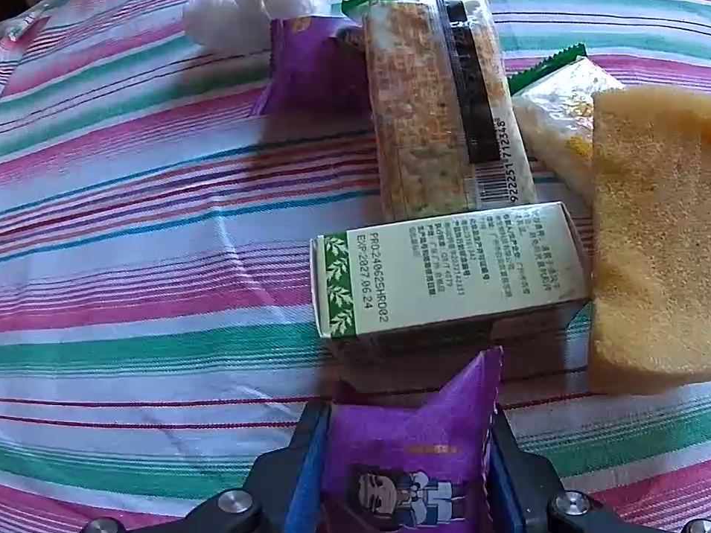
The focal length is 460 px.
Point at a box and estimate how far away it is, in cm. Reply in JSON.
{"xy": [479, 275], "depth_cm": 11.5}
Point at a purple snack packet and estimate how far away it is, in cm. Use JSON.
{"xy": [319, 53], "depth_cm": 15.6}
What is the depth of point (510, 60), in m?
0.187
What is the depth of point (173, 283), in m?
0.156
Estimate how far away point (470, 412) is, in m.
0.106
